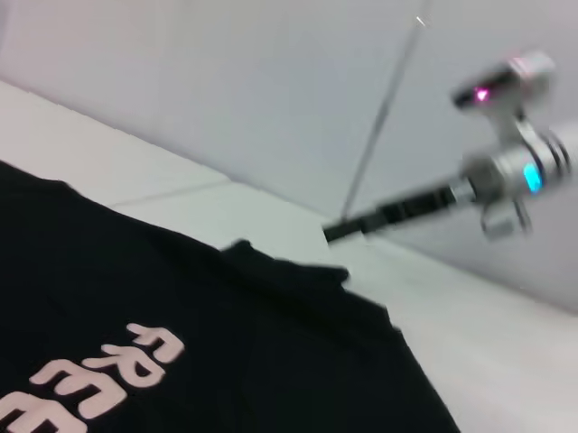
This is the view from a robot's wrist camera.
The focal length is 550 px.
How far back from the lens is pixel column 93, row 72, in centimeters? 94.7
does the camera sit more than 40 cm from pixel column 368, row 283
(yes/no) Yes.
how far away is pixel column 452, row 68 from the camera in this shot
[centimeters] 74.6
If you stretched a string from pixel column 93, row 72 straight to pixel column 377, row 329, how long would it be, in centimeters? 69.9
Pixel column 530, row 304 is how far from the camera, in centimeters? 74.8
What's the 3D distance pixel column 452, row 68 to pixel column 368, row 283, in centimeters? 32.6
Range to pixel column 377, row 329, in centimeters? 50.3
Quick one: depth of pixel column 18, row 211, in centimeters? 51.9
